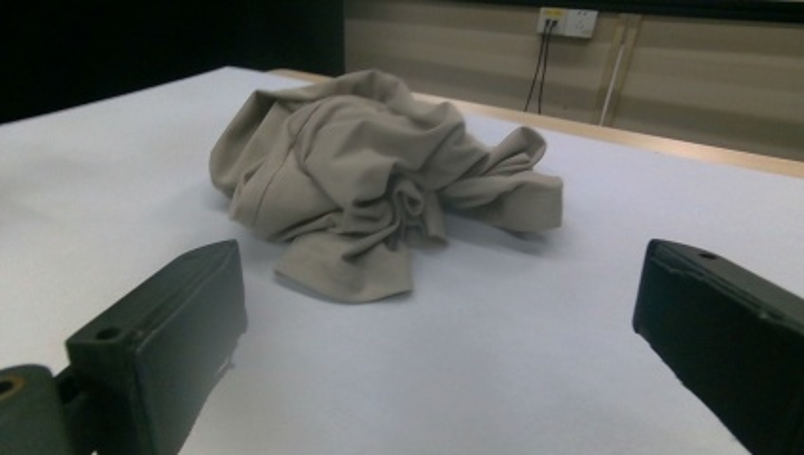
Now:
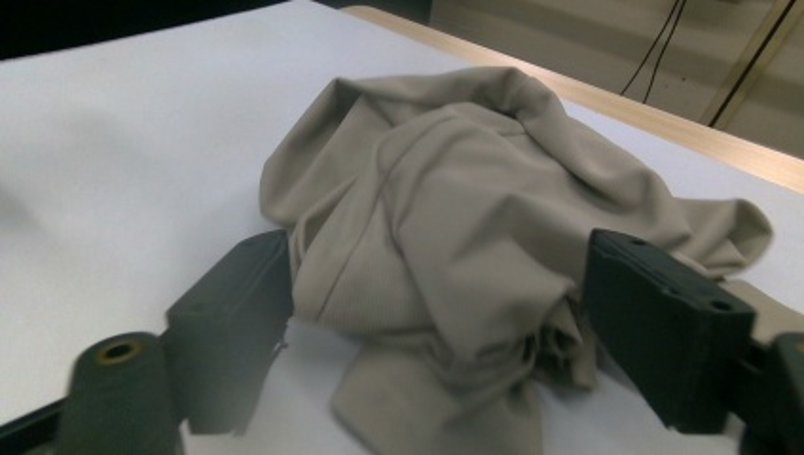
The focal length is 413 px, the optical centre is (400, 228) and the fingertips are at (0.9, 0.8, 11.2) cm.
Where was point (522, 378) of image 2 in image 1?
[394, 232]
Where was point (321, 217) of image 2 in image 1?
[254, 170]
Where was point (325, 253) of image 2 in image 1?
[258, 177]
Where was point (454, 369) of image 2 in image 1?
[344, 220]
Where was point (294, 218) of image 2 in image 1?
[236, 178]
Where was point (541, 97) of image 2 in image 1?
[393, 84]
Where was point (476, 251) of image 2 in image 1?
[349, 154]
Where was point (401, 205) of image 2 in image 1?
[304, 148]
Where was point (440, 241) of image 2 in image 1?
[327, 152]
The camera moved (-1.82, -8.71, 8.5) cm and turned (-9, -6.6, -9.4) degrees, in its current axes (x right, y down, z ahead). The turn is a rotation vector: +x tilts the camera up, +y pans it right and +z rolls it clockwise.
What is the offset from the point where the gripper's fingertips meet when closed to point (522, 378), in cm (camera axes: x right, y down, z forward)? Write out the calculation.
Same point in image 1: (394, 232)
Lens distortion: small
Corrected for the turn = (394, 232) rotated by (9, 6.6, 9.4) degrees = (447, 170)
Disparity in y = 170 - 378 = -208 px
Pixels from centre = 170 - 228 = -58 px
Depth = (focal length · move down - pixels from centre · move ahead) / disparity = (413 · (-8.71) - (-58) · 8.5) / (-208) = (-3597.23 - (-493)) / (-208) = -3104.23 / (-208) = 14.9 cm
Right of the camera = (x - centre x) · depth / focal length = (522 - 400) · 14.9 / 413 = 4.4 cm
Down from the camera = (y - centre y) · depth / focal length = (378 - 228) · 14.9 / 413 = 5.4 cm
From the fingertips = (right, down, depth) - fingertips = (4.4, 5.4, 14.9) - (0.9, 0.8, 11.2) = (3.5, 4.6, 3.7) cm
Between the fingers? no
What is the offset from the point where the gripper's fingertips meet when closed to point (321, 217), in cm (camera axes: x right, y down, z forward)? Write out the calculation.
Same point in image 1: (254, 170)
Lens distortion: small
Corrected for the turn = (254, 170) rotated by (9, 6.6, 9.4) degrees = (318, 85)
Disparity in y = 85 - 217 = -132 px
Pixels from centre = 85 - 228 = -143 px
Depth = (focal length · move down - pixels from centre · move ahead) / disparity = (413 · (-8.71) - (-143) · 8.5) / (-132) = (-3597.23 - (-1215.5)) / (-132) = -2381.73 / (-132) = 18.0 cm
Right of the camera = (x - centre x) · depth / focal length = (321 - 400) · 18.0 / 413 = -3.4 cm
Down from the camera = (y - centre y) · depth / focal length = (217 - 228) · 18.0 / 413 = -0.5 cm
From the fingertips = (right, down, depth) - fingertips = (-3.4, -0.5, 18.0) - (0.9, 0.8, 11.2) = (-4.3, -1.3, 6.8) cm
Between the fingers? no
